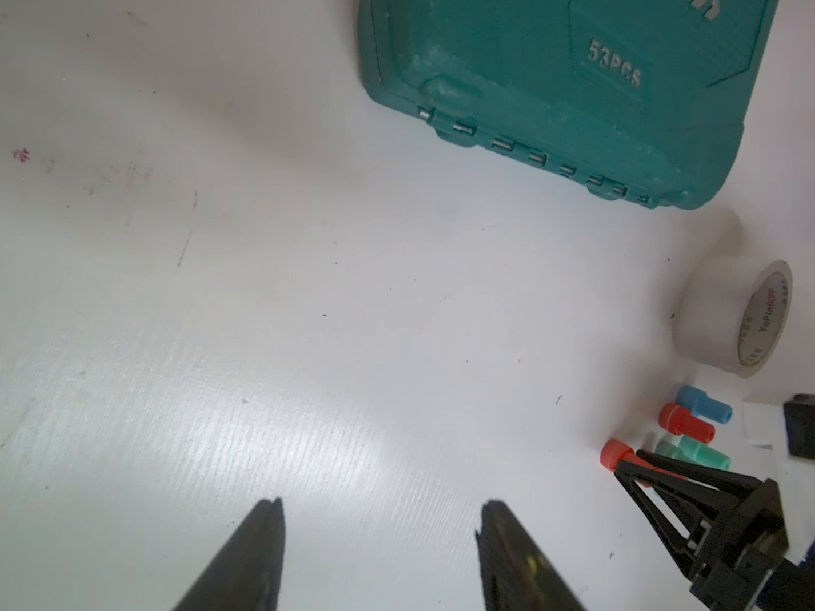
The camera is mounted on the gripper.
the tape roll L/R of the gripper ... right
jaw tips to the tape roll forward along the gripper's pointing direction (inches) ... 8.4
